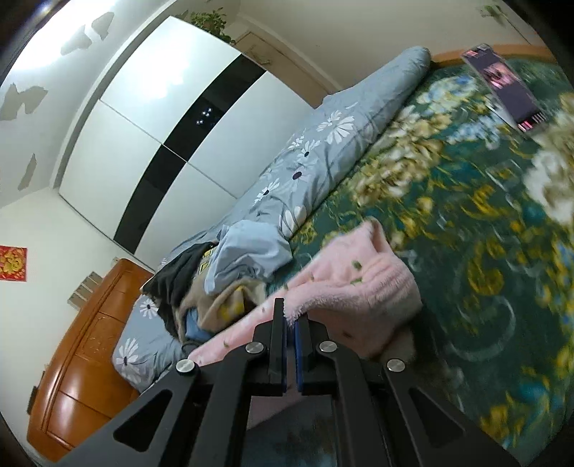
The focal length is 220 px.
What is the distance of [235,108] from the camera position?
4.962ft

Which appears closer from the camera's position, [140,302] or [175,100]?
[140,302]

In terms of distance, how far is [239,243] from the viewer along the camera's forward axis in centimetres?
51.9

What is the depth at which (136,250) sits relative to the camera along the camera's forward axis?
5.901 feet

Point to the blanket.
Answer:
(484, 251)

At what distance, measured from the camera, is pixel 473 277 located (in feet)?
0.558

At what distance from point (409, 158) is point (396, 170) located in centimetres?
3.8

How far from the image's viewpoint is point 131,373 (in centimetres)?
72.2

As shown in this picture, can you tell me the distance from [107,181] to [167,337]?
1.666 meters

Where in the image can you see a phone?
(502, 86)

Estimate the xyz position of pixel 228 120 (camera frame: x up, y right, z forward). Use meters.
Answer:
(1.034, -0.476, 1.545)

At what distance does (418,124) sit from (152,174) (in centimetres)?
191.5

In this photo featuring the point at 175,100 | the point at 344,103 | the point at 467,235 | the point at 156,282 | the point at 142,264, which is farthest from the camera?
the point at 142,264

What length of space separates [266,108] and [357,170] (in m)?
1.473

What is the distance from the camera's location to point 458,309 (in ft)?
0.559

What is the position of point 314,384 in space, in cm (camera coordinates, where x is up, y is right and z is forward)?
(-4.6, 0.9, 6.4)

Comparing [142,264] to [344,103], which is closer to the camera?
[344,103]

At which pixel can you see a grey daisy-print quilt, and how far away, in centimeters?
[316, 154], 60.0 centimeters

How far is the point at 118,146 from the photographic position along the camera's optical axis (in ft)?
4.505

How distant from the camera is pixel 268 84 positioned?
1.473 metres
